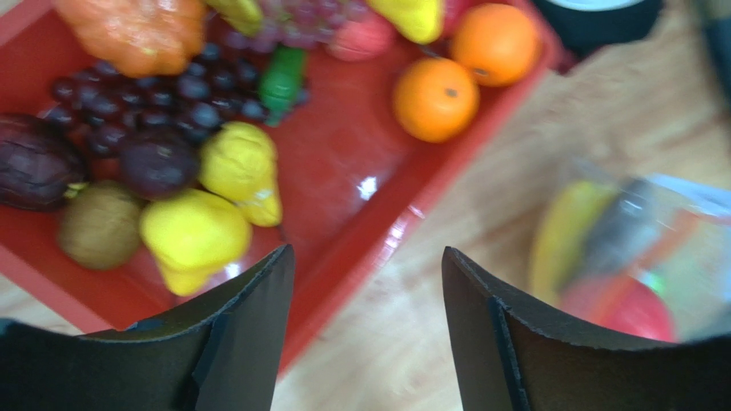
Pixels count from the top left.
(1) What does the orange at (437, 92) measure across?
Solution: Just about 0.074 m.
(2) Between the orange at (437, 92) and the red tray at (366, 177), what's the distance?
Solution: 0.106 m
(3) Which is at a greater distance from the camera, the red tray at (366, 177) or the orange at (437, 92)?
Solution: The red tray, I'd say.
